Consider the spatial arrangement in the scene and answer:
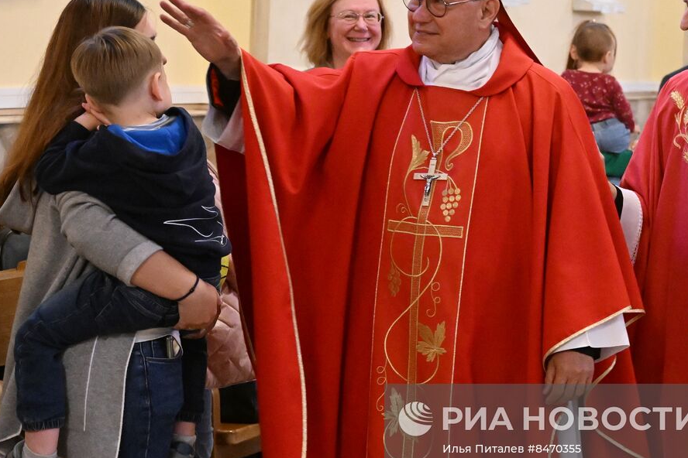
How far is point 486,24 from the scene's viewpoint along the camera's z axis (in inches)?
113

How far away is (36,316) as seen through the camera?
253 centimetres

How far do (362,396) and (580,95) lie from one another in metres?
3.61

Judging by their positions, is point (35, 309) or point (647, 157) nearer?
point (35, 309)

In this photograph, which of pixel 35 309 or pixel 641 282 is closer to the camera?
pixel 35 309

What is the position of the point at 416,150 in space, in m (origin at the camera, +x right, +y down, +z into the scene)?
(0.17, -0.19, 2.89)

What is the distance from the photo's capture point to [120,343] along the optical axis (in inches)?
100

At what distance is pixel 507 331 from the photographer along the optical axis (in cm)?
286

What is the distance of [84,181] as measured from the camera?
2.48 metres

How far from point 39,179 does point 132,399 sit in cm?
49

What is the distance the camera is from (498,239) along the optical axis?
2835mm

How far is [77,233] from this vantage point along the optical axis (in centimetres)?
248

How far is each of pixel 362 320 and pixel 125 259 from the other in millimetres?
679

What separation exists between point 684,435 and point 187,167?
1.46 metres

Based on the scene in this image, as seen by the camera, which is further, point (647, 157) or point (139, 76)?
point (647, 157)

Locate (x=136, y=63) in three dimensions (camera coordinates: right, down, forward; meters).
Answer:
(-0.41, -0.33, 2.45)

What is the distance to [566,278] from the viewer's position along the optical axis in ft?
8.89

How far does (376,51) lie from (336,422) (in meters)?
0.92

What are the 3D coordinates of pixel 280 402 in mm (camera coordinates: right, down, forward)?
(-143, 391, 2776)

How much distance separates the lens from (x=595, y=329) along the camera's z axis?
2.70 meters

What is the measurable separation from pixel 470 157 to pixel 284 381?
67 centimetres
